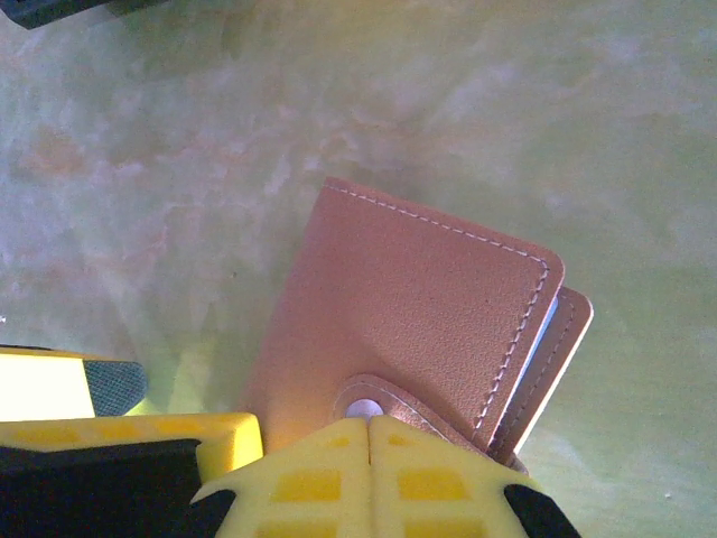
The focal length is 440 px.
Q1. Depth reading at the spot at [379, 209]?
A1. Roughly 0.116 m

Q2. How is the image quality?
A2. Slightly grainy and a bit soft

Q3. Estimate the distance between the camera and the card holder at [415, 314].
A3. Roughly 0.104 m

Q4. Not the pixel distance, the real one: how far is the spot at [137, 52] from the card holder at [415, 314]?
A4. Roughly 0.185 m

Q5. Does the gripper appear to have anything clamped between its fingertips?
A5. No, the fingertips look closed together with nothing visible between them.

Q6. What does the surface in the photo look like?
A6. It is a flat, greenish-grey surface with a mottled, marble-like pattern.

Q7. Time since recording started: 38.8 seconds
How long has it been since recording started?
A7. 38.8 seconds

